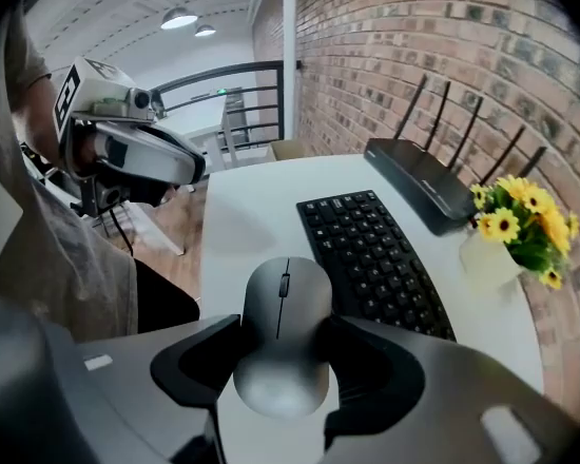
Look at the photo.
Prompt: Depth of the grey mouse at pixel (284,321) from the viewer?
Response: Looks like 8.3 centimetres.

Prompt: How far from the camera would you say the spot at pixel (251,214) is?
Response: Estimated at 23.3 centimetres.

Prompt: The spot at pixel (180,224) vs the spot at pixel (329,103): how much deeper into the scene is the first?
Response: I'd say 33.9 centimetres.

